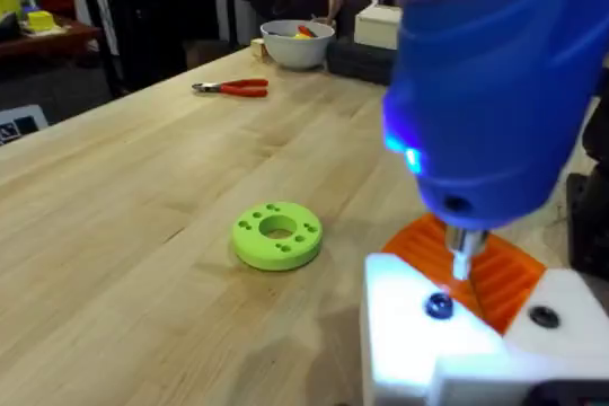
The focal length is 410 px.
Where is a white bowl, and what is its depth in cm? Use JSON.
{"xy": [296, 45], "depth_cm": 79.9}
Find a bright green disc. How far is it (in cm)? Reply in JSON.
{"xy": [275, 235], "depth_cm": 42.6}
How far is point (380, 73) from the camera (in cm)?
80.8
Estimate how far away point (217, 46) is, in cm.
252.7
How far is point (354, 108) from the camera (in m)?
0.71
